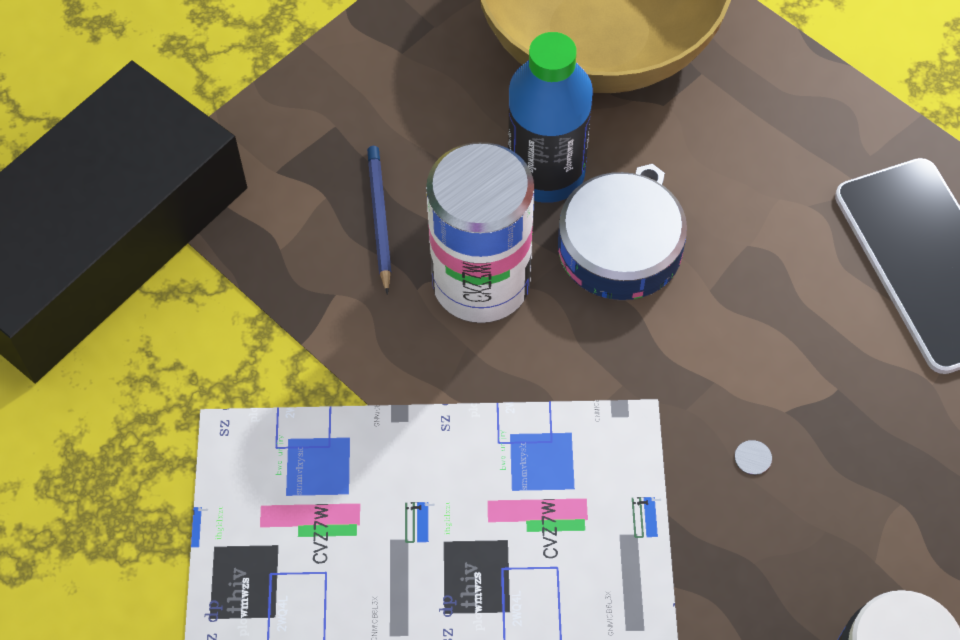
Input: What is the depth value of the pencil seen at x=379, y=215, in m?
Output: It's about 1.116 m away.
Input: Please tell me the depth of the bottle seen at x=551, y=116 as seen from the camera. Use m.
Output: Approximately 1.045 m.
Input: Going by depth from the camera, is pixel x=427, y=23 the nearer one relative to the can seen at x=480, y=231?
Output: no
